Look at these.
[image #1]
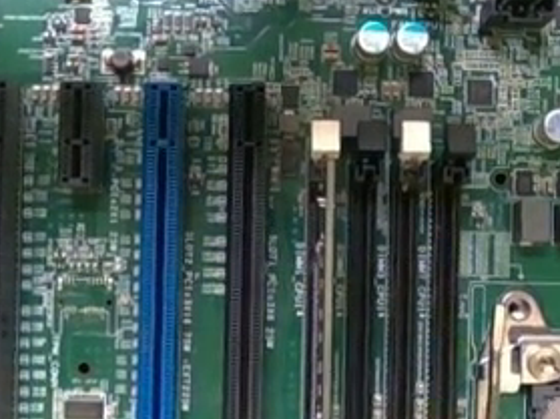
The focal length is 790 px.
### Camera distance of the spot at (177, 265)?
19.1 centimetres, roughly.

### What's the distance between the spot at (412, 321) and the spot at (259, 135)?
Best guess: 6.0 centimetres.

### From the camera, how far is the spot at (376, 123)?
Looks like 18.4 centimetres.

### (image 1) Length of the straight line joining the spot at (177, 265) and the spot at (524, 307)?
It's about 8.7 centimetres.

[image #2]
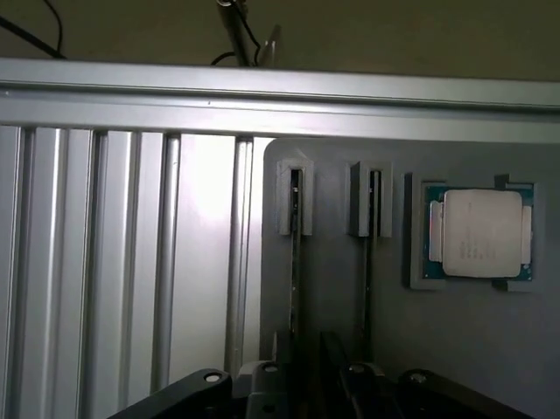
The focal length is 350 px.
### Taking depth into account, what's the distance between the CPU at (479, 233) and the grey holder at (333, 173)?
About 7.5 centimetres.

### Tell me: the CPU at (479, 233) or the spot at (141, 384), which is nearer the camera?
The CPU at (479, 233) is nearer.

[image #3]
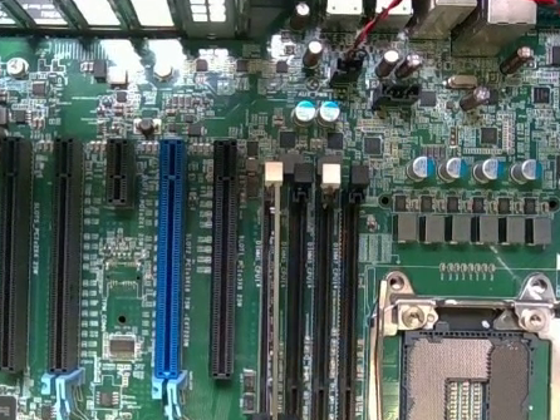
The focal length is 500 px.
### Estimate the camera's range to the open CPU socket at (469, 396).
Estimated at 19.6 centimetres.

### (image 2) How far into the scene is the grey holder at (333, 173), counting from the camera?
Looks like 17.7 centimetres.

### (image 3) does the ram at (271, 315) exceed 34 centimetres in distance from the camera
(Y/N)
N

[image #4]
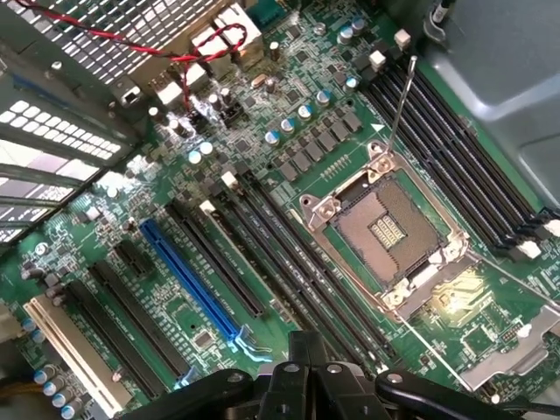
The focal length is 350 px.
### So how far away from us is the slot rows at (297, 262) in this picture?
Roughly 21.9 centimetres from the viewpoint.

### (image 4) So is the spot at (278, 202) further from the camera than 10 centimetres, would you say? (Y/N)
Y

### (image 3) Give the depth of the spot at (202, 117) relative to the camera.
Depth: 19.9 centimetres.

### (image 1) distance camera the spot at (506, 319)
The depth is 19.7 centimetres.

